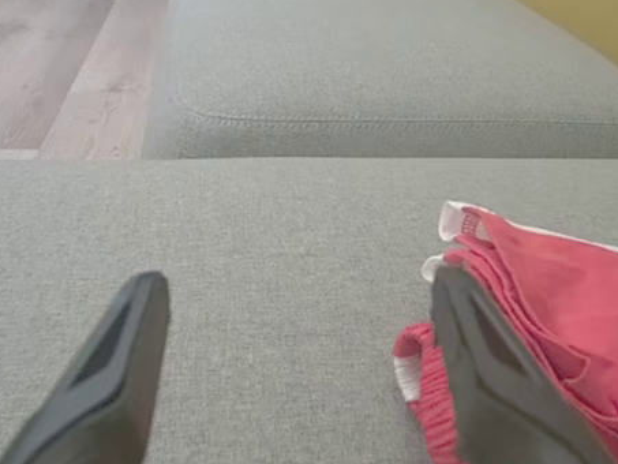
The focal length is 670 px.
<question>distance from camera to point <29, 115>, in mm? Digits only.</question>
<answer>1391</answer>
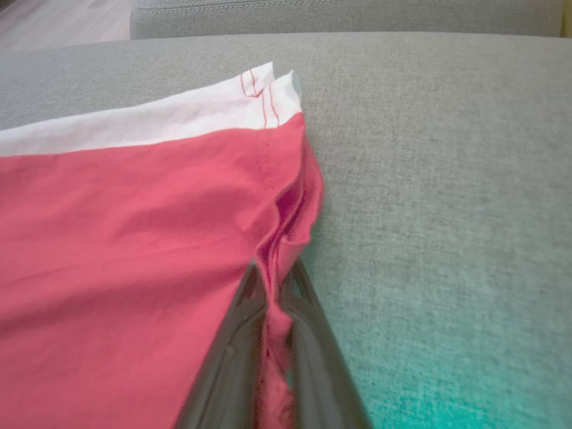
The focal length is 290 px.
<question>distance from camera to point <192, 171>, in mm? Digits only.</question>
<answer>114</answer>
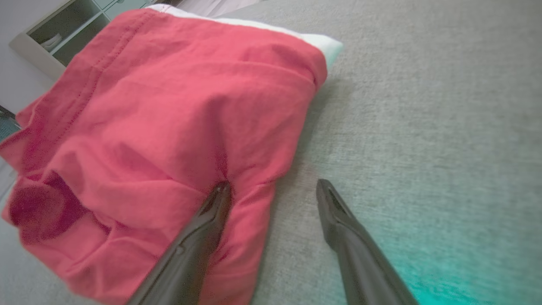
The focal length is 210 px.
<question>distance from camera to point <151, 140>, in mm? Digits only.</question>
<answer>92</answer>
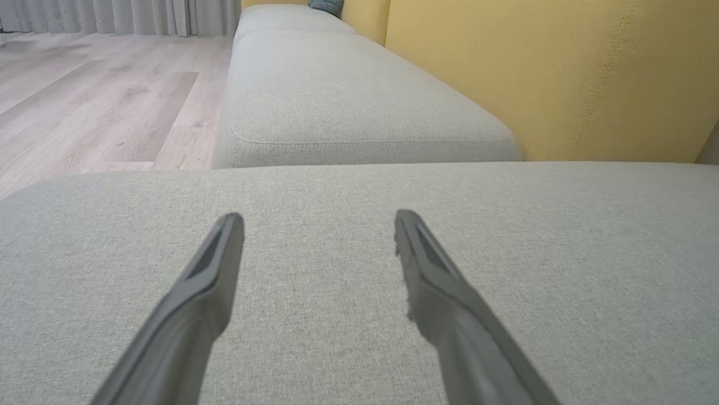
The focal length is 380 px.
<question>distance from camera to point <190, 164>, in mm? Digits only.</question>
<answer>1187</answer>
